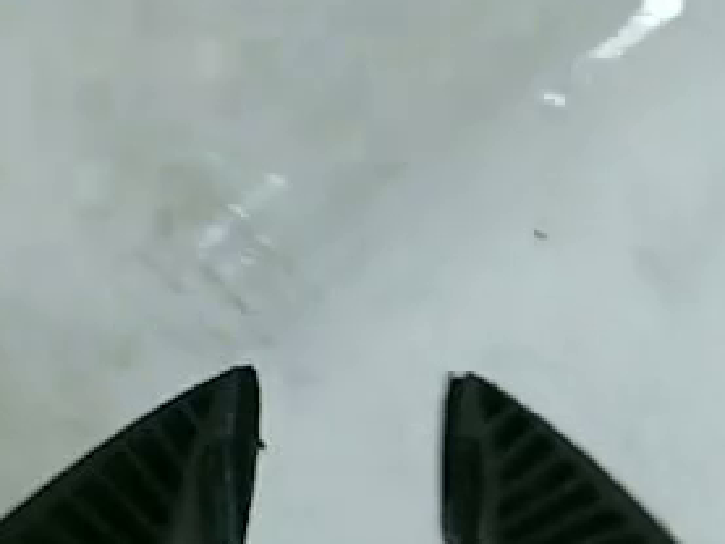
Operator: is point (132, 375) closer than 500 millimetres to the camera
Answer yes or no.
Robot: yes
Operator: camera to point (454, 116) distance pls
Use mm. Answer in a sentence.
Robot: The distance from the camera to point (454, 116) is 201 millimetres.
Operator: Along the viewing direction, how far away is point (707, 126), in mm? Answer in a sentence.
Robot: Measured from the camera, point (707, 126) is 202 millimetres away.
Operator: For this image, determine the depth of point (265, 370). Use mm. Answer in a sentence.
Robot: The camera is separated from point (265, 370) by 225 millimetres.
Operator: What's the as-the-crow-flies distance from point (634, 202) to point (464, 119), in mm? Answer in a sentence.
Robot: In the real scene, point (634, 202) and point (464, 119) are separated by 34 millimetres, point to point.
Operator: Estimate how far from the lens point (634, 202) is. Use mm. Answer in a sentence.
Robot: From the lens, point (634, 202) is about 208 millimetres away.
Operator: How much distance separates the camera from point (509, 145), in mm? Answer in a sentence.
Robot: The camera depth at point (509, 145) is 203 millimetres.
